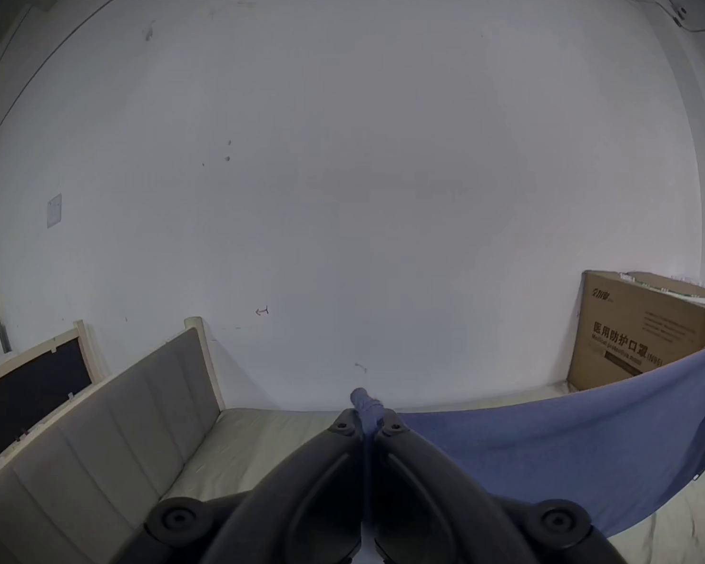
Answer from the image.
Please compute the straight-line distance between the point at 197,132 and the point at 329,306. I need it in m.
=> roughly 0.834 m
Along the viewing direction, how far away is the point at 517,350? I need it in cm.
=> Depth: 89.7 cm.
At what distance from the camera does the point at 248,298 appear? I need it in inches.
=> The camera is 36.0 in from the point at 248,298.
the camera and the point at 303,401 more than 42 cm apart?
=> yes
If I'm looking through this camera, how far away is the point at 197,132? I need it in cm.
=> 82.3 cm.
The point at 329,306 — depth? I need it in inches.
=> 35.5 in from the camera.
